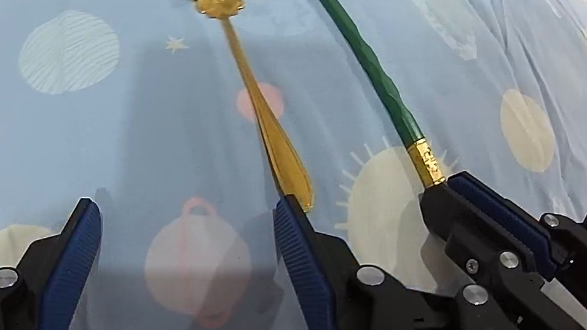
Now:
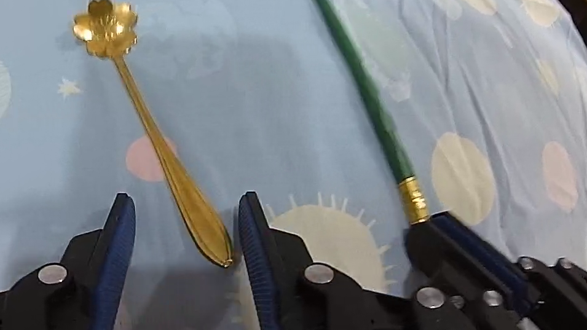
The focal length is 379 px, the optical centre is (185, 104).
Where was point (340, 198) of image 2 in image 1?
[426, 140]
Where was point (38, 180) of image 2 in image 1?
[153, 126]
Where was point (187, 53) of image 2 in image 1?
[281, 15]
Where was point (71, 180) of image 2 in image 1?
[186, 124]
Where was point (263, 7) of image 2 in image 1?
out of view
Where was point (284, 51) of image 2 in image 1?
[365, 14]
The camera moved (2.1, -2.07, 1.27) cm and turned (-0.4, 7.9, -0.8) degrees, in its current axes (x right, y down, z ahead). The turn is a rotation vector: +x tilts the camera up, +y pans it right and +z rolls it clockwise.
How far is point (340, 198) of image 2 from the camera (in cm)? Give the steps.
Same point in image 1: (426, 140)
Lens distortion: too large to triangulate
Depth ~ 13.4 cm
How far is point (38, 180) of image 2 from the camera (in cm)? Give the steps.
Same point in image 1: (153, 126)
Lens distortion: too large to triangulate
Depth ~ 12.7 cm
